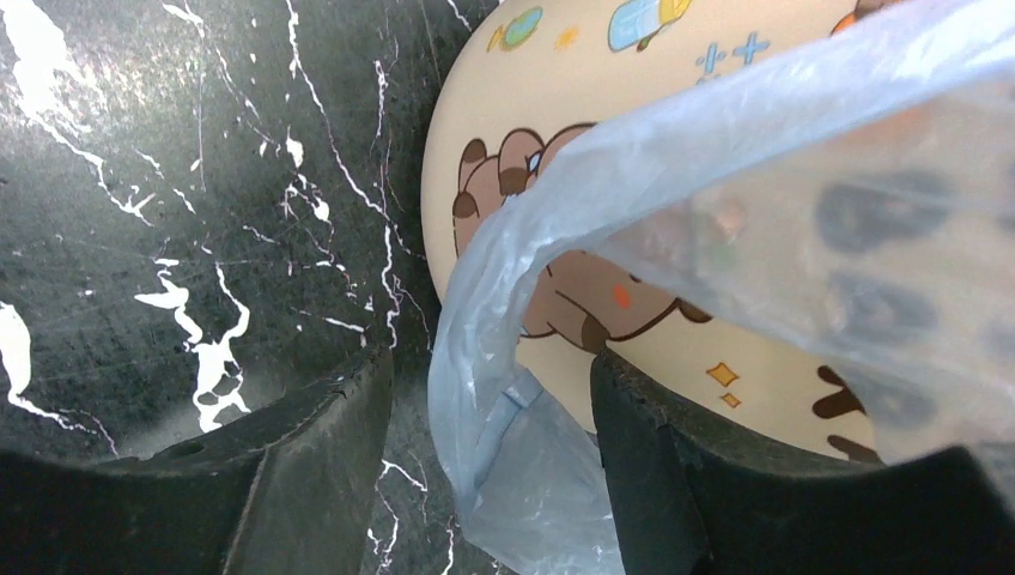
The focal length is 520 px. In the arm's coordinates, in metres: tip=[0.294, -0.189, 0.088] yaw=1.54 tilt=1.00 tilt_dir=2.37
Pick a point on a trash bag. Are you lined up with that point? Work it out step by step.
Trash bag: at (808, 209)
Spot straight below the gripper: (349, 309)
Gap right in the image ≈ 0.014 m
Gap up in the image ≈ 0.043 m
Image right, in the arm's axes = (cos(yaw), sin(yaw)) = (cos(1.54), sin(1.54)) = (0.031, 1.000)
Image up, in the arm's axes = (-sin(yaw), cos(yaw)) = (-1.000, 0.031)
Move = gap right · image right + gap up · image up = 0.014 · (0.031, 1.000) + 0.043 · (-1.000, 0.031) = (-0.043, 0.015) m
New position = tip + move = (0.294, -0.189) + (-0.043, 0.015) = (0.251, -0.174) m
Distance to move = √((-0.043)² + 0.015²) = 0.046 m
Lined up (within 0.02 m)? 0.046 ≥ 0.02, so no
